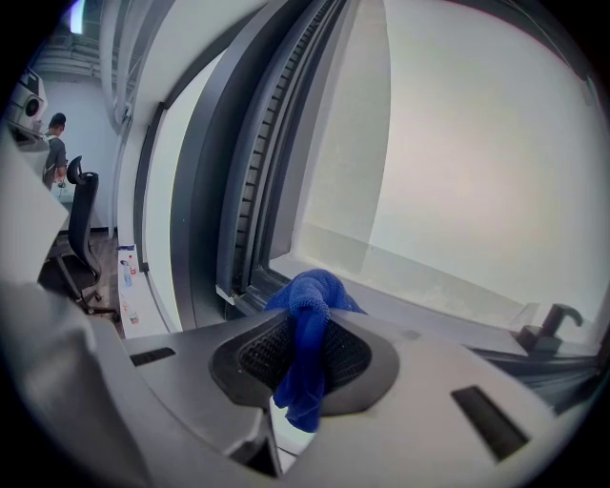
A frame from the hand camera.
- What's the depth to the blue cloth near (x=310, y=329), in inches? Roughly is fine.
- 3 inches.
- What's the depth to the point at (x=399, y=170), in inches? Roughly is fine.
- 5 inches.
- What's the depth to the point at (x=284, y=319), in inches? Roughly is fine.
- 3 inches.
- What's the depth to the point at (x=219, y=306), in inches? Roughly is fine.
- 6 inches.
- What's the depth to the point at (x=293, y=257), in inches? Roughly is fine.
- 7 inches.
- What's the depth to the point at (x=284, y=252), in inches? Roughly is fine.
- 7 inches.
